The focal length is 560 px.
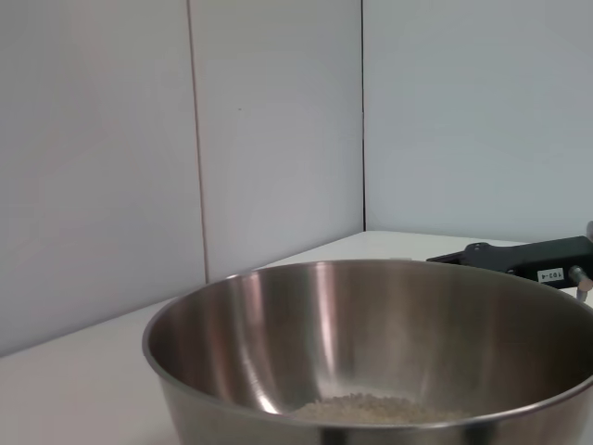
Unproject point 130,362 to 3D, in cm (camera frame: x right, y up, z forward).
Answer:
(-13.1, -11.3, 46.7)

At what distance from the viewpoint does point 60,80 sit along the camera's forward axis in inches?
19.98

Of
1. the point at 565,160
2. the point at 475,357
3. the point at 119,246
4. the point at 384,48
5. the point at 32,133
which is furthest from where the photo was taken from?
the point at 384,48

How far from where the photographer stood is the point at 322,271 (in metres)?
0.392

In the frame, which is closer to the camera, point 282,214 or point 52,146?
point 52,146

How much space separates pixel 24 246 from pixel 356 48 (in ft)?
2.038

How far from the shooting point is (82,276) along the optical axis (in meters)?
0.541

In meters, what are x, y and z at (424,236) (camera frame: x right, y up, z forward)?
(0.214, -0.019, 0.902)

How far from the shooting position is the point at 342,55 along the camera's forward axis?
88.5 cm

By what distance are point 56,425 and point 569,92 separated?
729 mm

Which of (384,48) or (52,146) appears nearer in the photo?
(52,146)

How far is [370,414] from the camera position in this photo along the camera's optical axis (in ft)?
1.157

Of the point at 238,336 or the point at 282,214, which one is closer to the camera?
the point at 238,336

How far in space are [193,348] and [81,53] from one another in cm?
33.3

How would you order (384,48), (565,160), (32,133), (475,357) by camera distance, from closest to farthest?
(475,357)
(32,133)
(565,160)
(384,48)

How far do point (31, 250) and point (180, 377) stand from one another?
27.0 cm

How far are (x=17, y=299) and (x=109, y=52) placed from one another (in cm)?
24.5

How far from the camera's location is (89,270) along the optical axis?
0.547 m

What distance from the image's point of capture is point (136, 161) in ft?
1.902

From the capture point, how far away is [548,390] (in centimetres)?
28.8

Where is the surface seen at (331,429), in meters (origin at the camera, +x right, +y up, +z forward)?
(0.013, -0.065, 0.180)

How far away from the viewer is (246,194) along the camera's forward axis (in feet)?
2.373

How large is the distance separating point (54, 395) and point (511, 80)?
2.315 ft
